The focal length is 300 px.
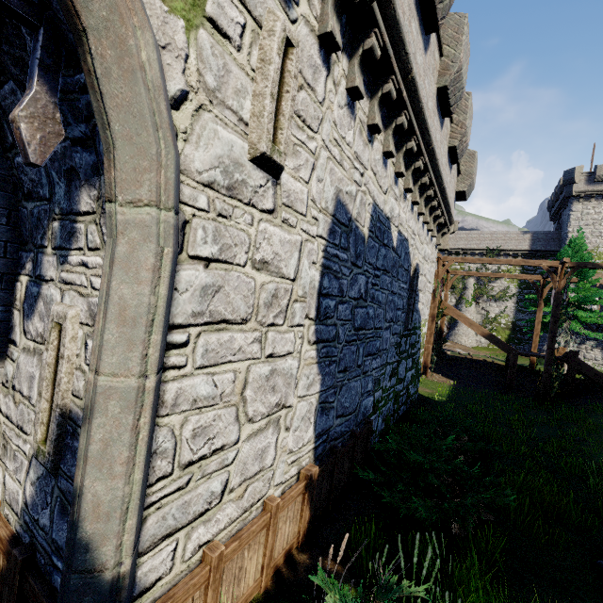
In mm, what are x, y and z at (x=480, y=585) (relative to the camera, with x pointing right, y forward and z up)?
(2474, 4156, -3916)

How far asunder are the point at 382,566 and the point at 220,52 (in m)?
6.75

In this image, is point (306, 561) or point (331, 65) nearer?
point (331, 65)

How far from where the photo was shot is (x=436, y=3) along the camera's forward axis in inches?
225

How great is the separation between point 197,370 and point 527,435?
13150 millimetres

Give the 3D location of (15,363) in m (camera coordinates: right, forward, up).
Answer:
(-3.23, 3.41, -0.70)

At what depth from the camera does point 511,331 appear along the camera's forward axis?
4044cm

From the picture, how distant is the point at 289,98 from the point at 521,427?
13.8 m

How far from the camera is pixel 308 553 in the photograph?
461cm

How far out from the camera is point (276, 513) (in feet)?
13.0

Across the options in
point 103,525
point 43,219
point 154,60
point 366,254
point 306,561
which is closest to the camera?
point 154,60

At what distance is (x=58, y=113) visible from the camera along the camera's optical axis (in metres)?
2.21

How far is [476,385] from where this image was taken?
18641 mm

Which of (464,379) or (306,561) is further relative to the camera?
(464,379)

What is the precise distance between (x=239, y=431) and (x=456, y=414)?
39.5ft

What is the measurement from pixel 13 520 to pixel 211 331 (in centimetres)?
293

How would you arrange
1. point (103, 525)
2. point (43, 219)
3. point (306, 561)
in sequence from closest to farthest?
point (103, 525) → point (43, 219) → point (306, 561)

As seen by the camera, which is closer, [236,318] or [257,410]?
[236,318]

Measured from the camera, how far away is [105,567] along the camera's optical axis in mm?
2076

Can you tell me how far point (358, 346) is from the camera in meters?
6.59

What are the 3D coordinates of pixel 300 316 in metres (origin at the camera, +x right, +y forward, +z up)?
(-0.02, 4.28, -0.21)

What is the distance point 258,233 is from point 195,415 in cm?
196

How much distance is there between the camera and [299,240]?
4.03m
